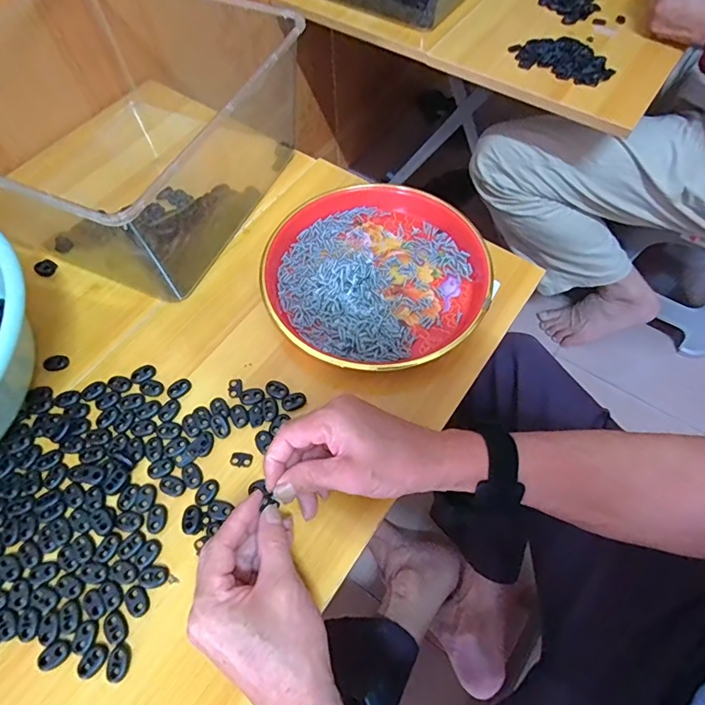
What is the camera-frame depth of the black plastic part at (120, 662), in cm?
32.7
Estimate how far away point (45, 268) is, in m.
0.485
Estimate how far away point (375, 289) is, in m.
0.454
